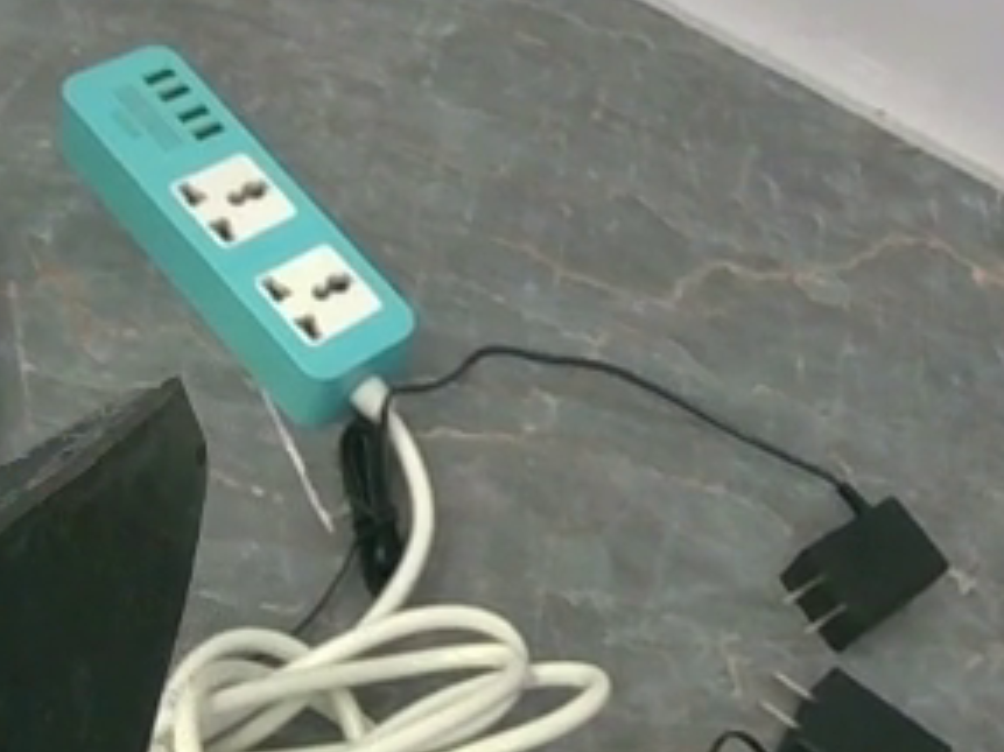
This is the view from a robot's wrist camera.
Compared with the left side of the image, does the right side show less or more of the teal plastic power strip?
less

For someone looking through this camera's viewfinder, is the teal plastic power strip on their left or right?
left

